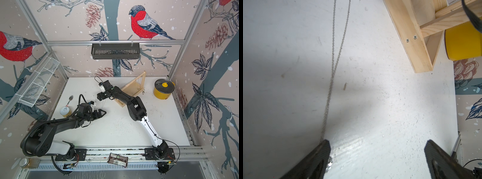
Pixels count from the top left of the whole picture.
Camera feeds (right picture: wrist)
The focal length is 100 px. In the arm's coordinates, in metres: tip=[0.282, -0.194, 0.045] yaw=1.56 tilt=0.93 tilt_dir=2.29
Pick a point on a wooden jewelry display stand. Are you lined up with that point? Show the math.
Wooden jewelry display stand: pixel (415, 51)
Spot straight below the gripper: (356, 135)
Error right in the image ≈ 0.113 m
Error up in the image ≈ 0.124 m
Image right, in the arm's axes = (cos(yaw), sin(yaw)) = (cos(1.56), sin(1.56)) = (0.011, 1.000)
Image up, in the arm's axes = (-sin(yaw), cos(yaw)) = (-1.000, 0.011)
Move = error right × image right + error up × image up = 0.113 × (0.011, 1.000) + 0.124 × (-1.000, 0.011) = (-0.123, 0.114) m
New position = tip + move = (0.282, -0.194) + (-0.123, 0.114) = (0.159, -0.080) m
Distance to move = √((-0.123)² + 0.114²) = 0.168 m
Lined up (within 0.02 m)? 0.168 ≥ 0.02, so no
